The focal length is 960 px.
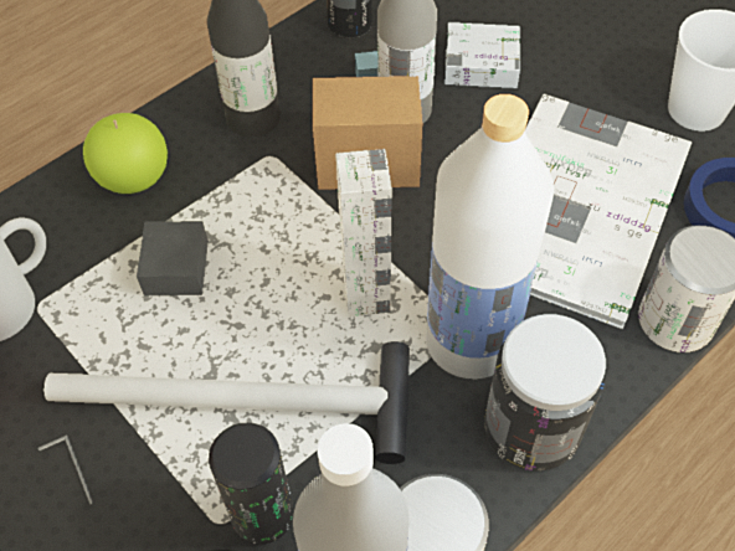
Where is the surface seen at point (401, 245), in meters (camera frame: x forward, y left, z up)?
(0.973, -0.035, 0.031)

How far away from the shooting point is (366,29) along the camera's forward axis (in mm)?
1136

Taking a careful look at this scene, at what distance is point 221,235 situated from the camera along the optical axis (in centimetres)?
98.2

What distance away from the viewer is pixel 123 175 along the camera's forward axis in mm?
964

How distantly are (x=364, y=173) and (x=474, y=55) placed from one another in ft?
1.21

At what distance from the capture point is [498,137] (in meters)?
0.65

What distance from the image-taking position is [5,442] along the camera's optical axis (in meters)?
0.86

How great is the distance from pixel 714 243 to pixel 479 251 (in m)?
0.25

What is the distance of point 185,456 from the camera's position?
2.784ft

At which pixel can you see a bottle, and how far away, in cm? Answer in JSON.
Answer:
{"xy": [353, 540], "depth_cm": 58.3}

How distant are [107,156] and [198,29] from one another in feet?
5.19

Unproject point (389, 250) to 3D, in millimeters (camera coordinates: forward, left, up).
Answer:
(839, -19, 22)

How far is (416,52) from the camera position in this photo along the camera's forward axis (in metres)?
0.97

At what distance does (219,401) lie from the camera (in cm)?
85.6
